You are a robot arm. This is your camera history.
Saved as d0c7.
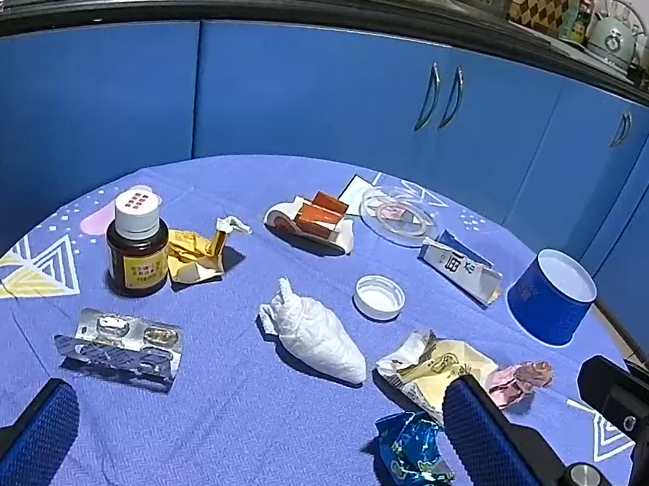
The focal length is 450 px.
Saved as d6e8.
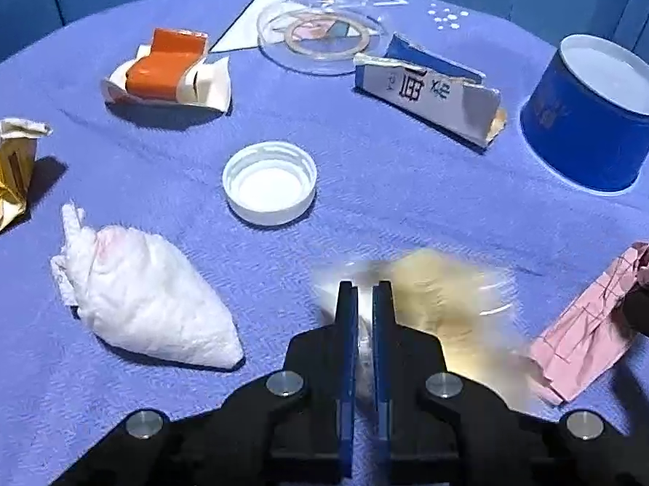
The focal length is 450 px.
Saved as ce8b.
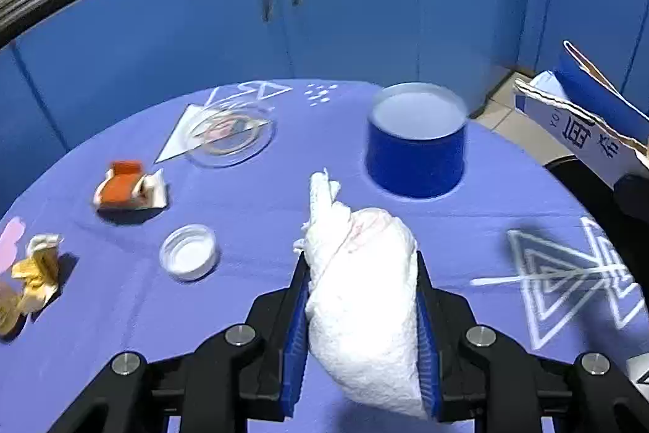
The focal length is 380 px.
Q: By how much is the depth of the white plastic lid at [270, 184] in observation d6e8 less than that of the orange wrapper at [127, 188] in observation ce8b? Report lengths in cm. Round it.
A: 6
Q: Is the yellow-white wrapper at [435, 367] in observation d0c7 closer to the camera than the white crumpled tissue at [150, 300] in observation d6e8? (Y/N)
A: N
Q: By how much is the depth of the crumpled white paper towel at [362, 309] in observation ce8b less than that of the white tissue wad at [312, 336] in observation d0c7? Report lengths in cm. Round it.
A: 19
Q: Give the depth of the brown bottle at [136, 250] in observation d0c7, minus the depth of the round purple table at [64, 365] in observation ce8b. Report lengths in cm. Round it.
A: 11
